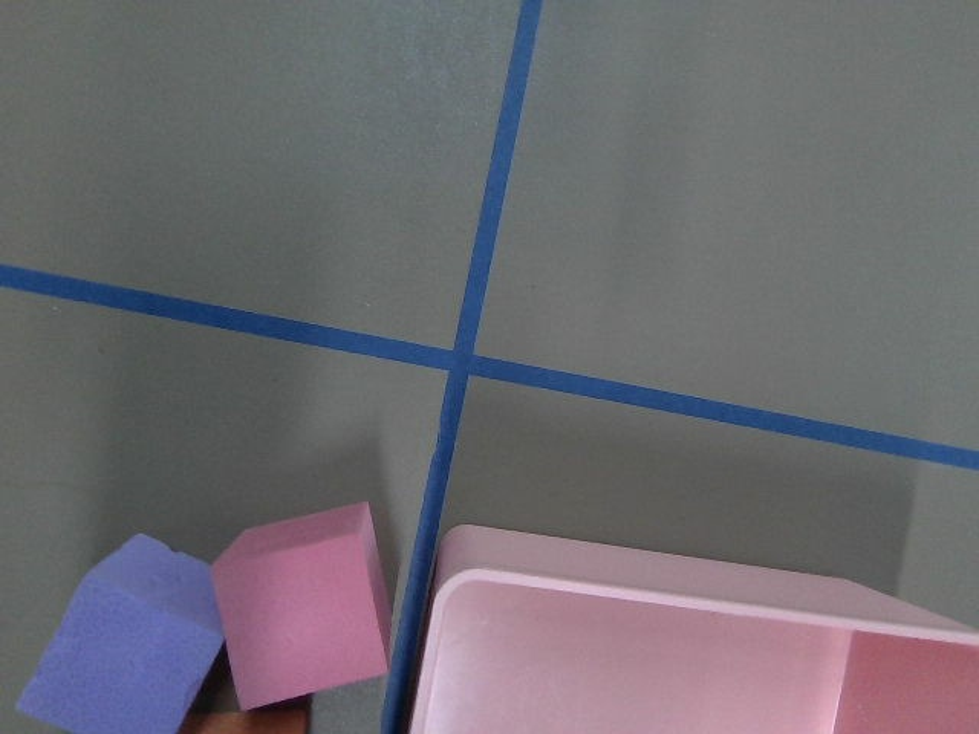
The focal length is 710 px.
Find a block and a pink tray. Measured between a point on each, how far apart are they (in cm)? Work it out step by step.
Block: pixel (138, 641), depth ≈ 27.6 cm
Pink tray: pixel (559, 635), depth ≈ 35.4 cm
Gap in the image plane ≈ 17.5 cm
Depth gap = 35.4 − 27.6 = 7.8 cm
Total distance = √(gap in the image plane² + depth gap²) = √(17.5² + 7.8²) = 19.2 cm
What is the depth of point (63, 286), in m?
0.324
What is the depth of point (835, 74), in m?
0.364
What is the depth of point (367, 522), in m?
0.323
